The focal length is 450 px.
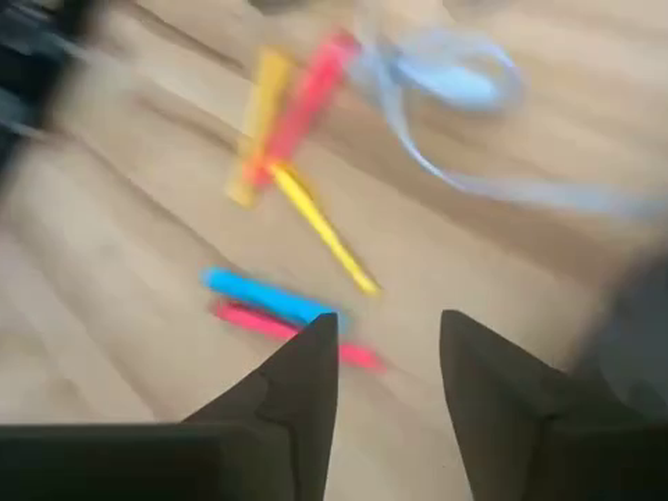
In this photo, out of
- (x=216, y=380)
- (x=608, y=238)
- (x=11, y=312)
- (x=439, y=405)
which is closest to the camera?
(x=608, y=238)

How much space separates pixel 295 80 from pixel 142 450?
0.371m

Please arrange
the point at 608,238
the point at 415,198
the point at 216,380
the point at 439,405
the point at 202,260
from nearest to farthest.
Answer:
the point at 608,238 → the point at 439,405 → the point at 415,198 → the point at 216,380 → the point at 202,260

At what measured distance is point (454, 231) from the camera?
285 millimetres

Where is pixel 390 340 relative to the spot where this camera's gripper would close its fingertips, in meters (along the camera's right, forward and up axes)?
(0.022, 0.181, -0.038)

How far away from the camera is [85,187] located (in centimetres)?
47.2

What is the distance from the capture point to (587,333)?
0.238 m

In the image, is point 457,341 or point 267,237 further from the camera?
point 267,237

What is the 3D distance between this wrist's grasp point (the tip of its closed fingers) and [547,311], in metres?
0.178

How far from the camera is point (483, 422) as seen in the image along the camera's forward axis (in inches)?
3.13

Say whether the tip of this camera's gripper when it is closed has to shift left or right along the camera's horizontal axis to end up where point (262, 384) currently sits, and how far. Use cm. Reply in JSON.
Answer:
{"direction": "left", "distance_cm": 2.5}

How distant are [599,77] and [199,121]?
0.318 m

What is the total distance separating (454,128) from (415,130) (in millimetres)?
27

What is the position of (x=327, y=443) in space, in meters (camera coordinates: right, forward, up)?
(-0.001, 0.086, -0.037)

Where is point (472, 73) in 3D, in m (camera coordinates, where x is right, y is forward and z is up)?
(0.084, 0.271, 0.108)

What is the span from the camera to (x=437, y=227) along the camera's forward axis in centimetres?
29.1

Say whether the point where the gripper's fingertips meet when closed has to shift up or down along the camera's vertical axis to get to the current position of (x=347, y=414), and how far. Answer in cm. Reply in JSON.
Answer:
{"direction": "down", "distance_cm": 8.7}

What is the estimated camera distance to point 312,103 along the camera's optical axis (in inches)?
13.95

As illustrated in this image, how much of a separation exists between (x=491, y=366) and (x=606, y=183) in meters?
0.224

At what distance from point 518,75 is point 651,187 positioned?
0.107 metres

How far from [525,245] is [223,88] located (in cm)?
29.4

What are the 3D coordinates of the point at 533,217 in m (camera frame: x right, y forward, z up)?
(0.119, 0.264, 0.020)

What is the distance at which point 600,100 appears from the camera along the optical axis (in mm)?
260

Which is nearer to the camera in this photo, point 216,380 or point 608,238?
point 608,238

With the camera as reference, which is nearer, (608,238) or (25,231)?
(608,238)

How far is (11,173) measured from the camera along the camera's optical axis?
21.48 inches

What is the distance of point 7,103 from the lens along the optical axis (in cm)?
52.2
